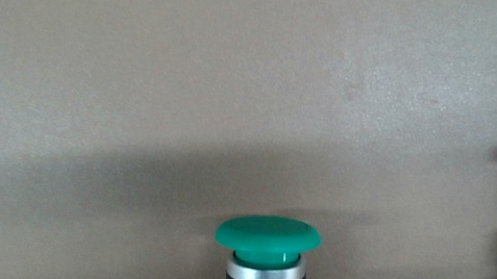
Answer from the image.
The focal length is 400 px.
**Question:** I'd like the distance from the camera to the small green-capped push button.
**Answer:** 138 millimetres.

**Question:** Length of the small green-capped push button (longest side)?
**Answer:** 35 millimetres.

